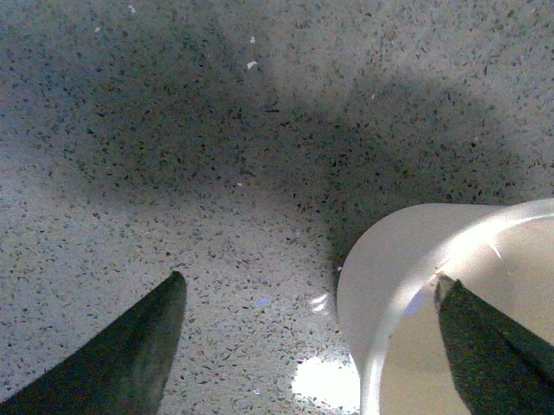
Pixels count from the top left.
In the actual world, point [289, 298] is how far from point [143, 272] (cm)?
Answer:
About 7.0cm.
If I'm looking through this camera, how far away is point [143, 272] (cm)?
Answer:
About 16.4cm.
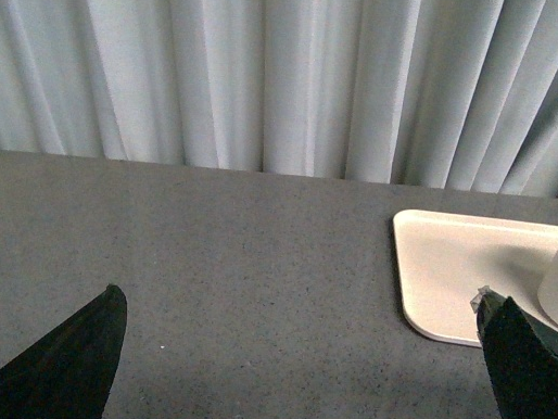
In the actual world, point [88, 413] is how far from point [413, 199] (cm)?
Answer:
About 63.2cm.
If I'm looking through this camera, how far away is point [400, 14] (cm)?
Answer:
About 55.6cm.
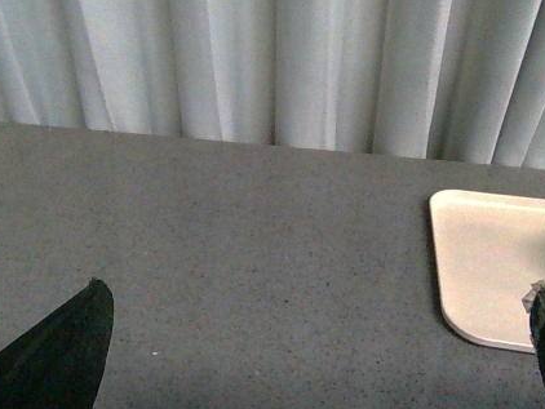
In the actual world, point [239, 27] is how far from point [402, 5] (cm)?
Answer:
About 20.3cm.
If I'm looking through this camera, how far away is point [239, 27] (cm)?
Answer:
About 65.3cm.
